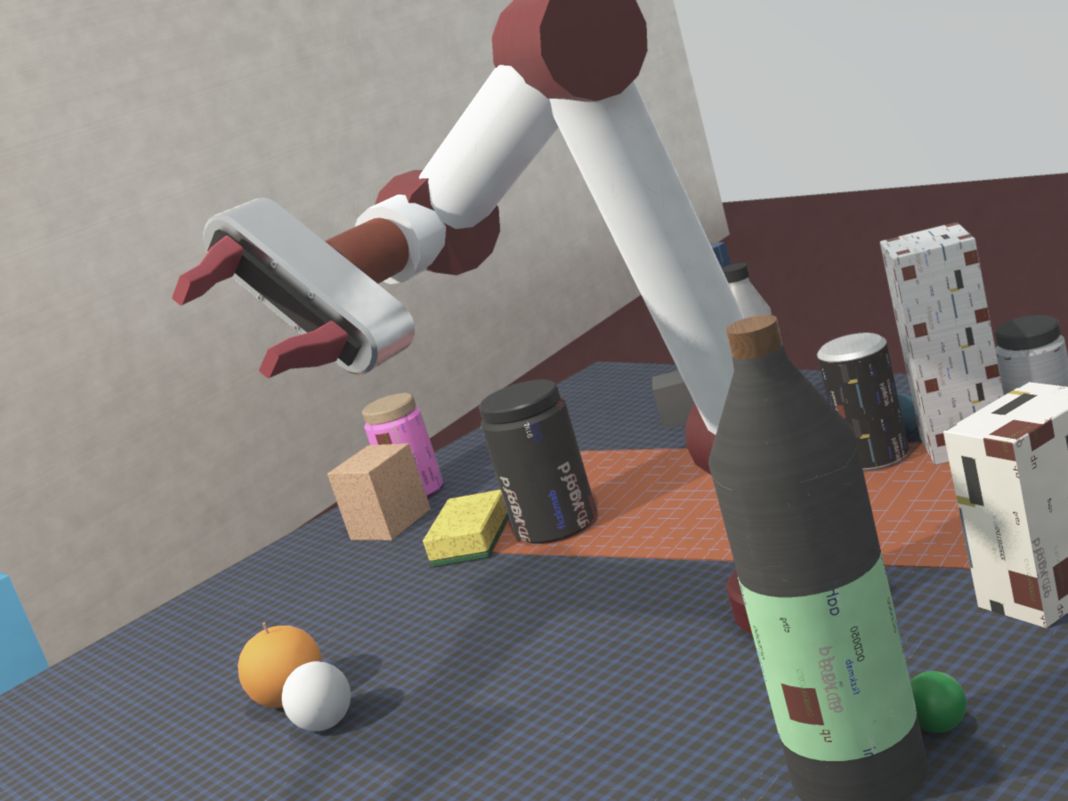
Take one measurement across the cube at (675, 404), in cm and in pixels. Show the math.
True size ≈ 6.3 cm
Edge pixels: (667, 373), (680, 423)
Apparent size = sqrt((680 - 667)^2 + (423 - 373)^2) = 52 px
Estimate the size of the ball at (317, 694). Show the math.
True size ≈ 5.5 cm
Edge pixels: (291, 720), (340, 672)
Apparent size = sqrt((340 - 291)^2 + (720 - 672)^2) = 69 px
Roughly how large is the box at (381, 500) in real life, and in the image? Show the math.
True size ≈ 11.2 cm
Edge pixels: (364, 447), (394, 538)
Apparent size = sqrt((394 - 364)^2 + (538 - 447)^2) = 96 px
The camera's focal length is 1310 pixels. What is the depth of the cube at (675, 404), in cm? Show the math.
Depth = focal length * true size / apparent size = 1310 * 6.3 / 52 = 158.7 cm
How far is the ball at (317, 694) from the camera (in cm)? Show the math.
Depth = focal length * true size / apparent size = 1310 * 5.5 / 69 = 104.4 cm
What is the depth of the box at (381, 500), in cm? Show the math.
Depth = focal length * true size / apparent size = 1310 * 11.2 / 96 = 152.8 cm
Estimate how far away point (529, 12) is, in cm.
87.5
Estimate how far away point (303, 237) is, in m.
0.92
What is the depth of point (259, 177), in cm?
412.2
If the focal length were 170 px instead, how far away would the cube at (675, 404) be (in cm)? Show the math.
Depth = focal length * true size / apparent size = 170 * 6.3 / 52 = 20.6 cm
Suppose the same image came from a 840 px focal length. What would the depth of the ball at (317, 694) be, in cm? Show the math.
Depth = focal length * true size / apparent size = 840 * 5.5 / 69 = 67.0 cm
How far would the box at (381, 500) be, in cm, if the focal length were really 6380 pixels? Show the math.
Depth = focal length * true size / apparent size = 6380 * 11.2 / 96 = 744.3 cm
